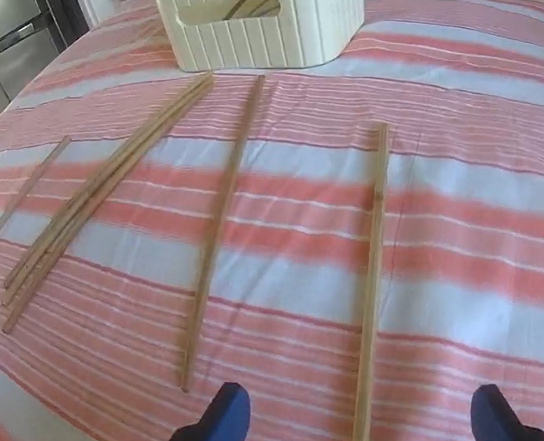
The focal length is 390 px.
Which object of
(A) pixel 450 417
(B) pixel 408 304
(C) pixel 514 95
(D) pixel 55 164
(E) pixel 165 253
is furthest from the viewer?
(D) pixel 55 164

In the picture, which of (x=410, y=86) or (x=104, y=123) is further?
(x=104, y=123)

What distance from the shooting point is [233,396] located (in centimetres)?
10.0

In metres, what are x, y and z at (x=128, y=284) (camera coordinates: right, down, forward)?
(-0.079, 0.031, 0.200)

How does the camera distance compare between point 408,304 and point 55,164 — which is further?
point 55,164

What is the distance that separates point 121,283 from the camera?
0.201 meters

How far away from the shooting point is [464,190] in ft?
0.608

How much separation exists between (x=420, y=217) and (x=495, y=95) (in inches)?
5.21

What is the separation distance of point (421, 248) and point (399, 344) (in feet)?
0.160

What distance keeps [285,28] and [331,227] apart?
17.6cm

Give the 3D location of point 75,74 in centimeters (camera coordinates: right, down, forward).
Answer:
(-27.1, -20.1, 45.4)

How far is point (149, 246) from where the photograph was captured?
0.213 m

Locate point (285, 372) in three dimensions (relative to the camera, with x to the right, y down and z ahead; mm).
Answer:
(4, 61, 149)

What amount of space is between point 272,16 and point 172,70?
133mm

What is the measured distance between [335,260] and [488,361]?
0.268ft

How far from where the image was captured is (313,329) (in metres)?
0.158

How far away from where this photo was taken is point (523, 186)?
0.178 meters

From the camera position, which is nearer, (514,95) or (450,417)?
(450,417)

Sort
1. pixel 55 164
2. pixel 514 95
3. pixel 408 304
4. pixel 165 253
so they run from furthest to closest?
pixel 55 164
pixel 514 95
pixel 165 253
pixel 408 304

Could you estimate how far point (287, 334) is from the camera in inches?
6.29

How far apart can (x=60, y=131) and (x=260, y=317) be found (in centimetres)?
31.6

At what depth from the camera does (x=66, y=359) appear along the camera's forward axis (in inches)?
7.04

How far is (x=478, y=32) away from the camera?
0.297 meters
